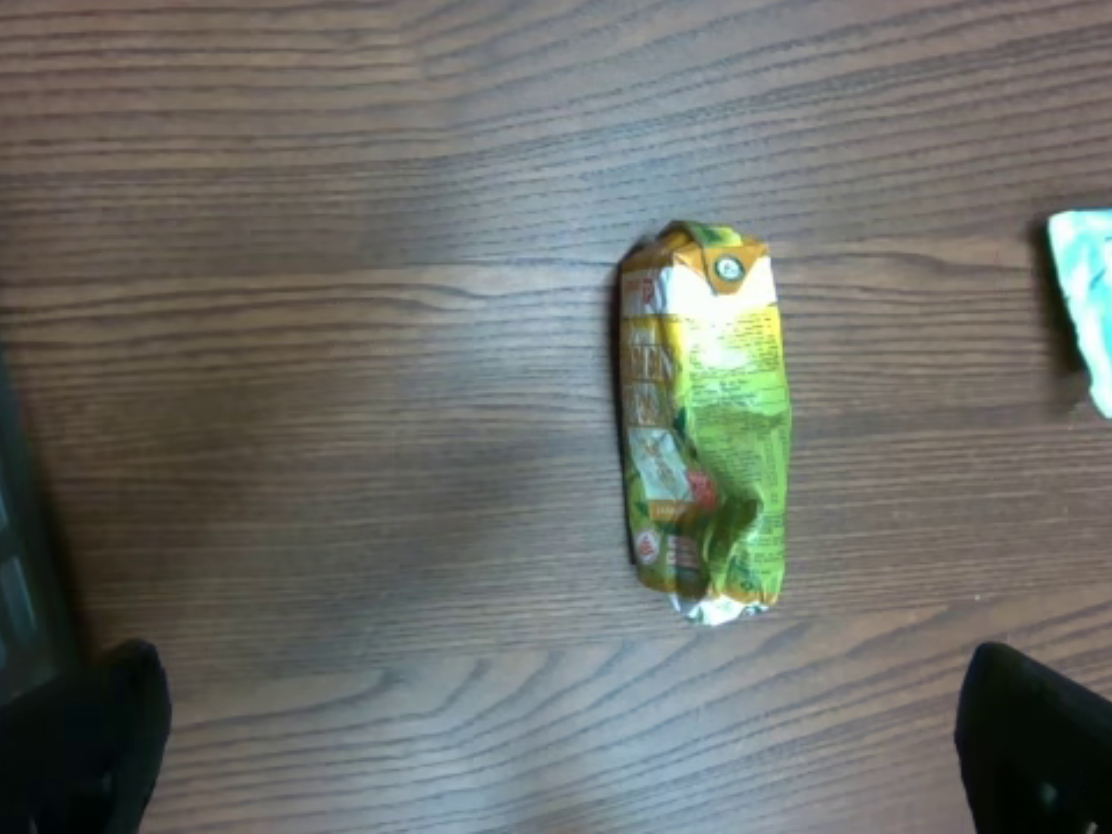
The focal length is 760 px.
Quick one: is the packet at (704, 393) under 0.2 meters wide?
=> Yes.
Measure the packet at (704, 393) for me, longest side.
=> 0.142 meters.
